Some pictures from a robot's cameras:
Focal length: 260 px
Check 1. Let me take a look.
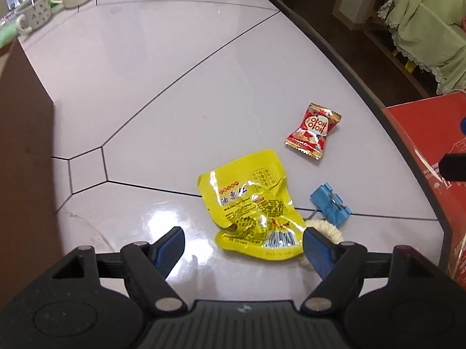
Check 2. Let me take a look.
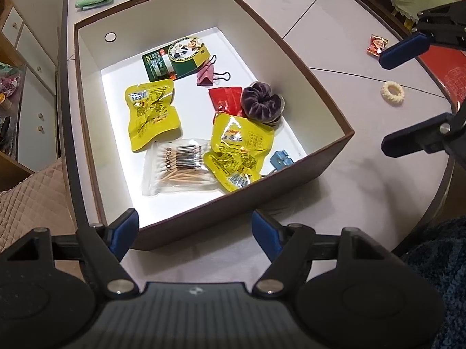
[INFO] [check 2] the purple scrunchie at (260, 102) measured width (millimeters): 60
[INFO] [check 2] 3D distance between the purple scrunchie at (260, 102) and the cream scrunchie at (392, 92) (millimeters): 270
